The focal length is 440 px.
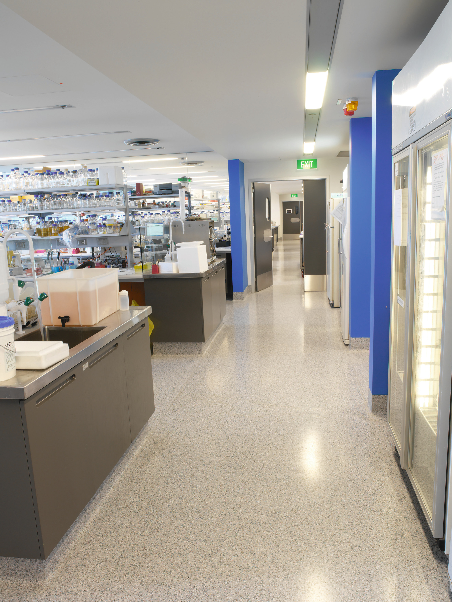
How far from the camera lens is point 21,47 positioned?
3611 millimetres

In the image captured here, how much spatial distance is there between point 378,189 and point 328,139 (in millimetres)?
3272

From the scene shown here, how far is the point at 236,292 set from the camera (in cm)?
865

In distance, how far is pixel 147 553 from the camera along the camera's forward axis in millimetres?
2118

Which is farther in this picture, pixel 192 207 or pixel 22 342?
pixel 192 207

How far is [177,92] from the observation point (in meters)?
3.58

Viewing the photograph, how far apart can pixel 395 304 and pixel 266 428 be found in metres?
1.36

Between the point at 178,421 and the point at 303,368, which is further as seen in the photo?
the point at 303,368

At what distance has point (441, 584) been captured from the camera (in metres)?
1.84

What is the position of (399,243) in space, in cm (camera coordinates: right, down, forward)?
(103, -34, 259)

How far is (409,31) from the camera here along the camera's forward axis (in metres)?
2.55

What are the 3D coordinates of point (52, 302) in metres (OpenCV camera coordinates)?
(-1.17, 0.01, 2.96)

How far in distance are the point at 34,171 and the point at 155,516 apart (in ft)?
25.2

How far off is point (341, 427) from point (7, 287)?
8.32 feet

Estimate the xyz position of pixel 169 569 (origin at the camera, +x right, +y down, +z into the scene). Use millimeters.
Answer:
(-261, 1247, 2007)

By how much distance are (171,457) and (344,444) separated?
3.99 ft

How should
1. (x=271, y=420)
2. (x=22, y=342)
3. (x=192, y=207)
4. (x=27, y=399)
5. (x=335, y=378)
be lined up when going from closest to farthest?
1. (x=27, y=399)
2. (x=22, y=342)
3. (x=271, y=420)
4. (x=335, y=378)
5. (x=192, y=207)

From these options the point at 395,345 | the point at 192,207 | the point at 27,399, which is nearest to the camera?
the point at 27,399

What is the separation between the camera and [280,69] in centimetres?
311

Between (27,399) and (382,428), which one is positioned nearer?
(27,399)

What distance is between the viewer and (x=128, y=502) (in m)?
2.53

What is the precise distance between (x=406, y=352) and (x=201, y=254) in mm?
3464

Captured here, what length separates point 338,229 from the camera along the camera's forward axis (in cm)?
711
